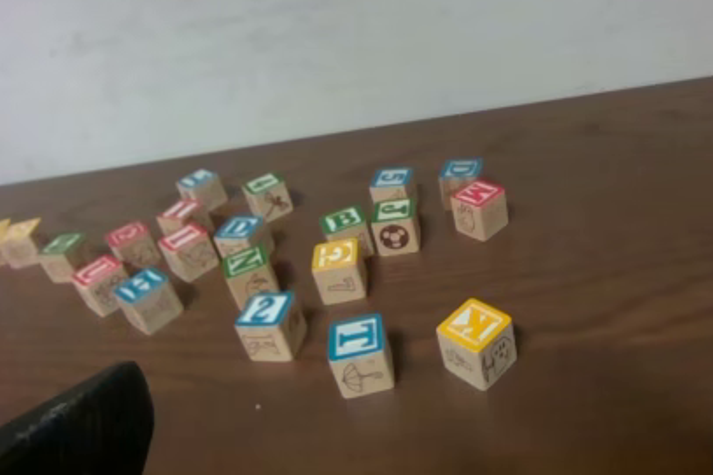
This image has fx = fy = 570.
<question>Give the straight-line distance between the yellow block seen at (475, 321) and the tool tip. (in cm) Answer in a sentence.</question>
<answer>The yellow block seen at (475, 321) lies roughly 20.8 cm from the fingertips.</answer>
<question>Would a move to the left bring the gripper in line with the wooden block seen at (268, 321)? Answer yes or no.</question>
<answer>yes</answer>
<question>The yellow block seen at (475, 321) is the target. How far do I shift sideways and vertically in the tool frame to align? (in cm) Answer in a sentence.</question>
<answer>To center the yellow block seen at (475, 321) on the tool axis, the gripper moves 2.5 cm right and 11.0 cm down.</answer>
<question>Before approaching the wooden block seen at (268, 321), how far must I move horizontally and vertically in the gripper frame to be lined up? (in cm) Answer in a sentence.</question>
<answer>To line the gripper up with the wooden block seen at (268, 321) in its own frame, it should move 9.2 cm left and 12.9 cm down.</answer>
